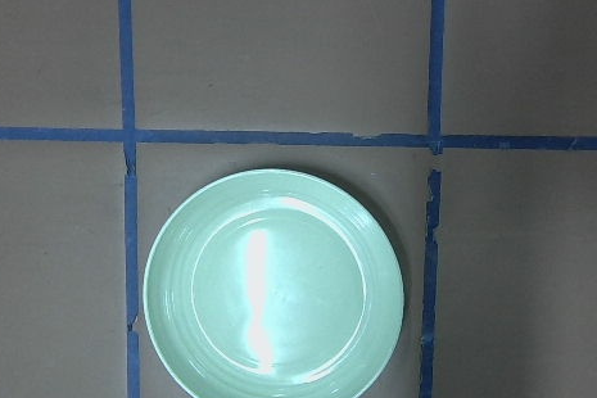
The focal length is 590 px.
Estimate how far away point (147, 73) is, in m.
0.469
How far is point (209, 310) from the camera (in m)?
0.487
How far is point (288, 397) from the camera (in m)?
0.489
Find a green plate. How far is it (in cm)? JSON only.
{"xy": [272, 295], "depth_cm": 48.3}
